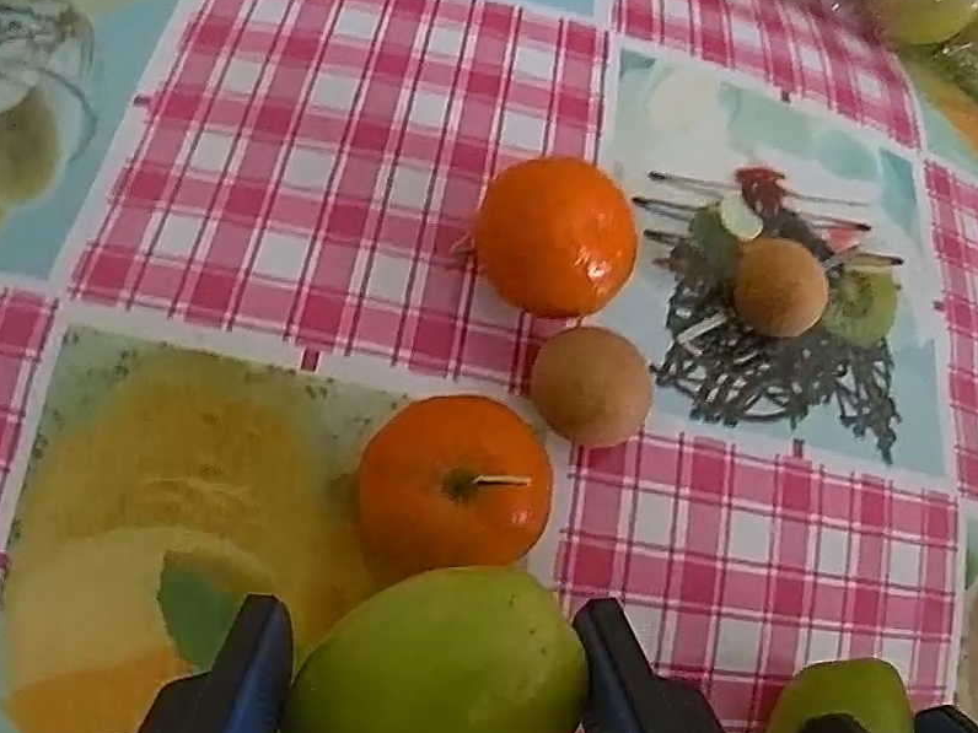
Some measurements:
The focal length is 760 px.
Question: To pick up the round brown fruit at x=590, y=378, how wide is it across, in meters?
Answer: 0.03 meters

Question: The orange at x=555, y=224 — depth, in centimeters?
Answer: 15 centimeters

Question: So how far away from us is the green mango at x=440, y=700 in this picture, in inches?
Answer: 4 inches

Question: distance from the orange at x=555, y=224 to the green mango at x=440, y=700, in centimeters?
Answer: 10 centimeters

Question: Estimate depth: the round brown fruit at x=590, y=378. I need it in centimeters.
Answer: 15 centimeters

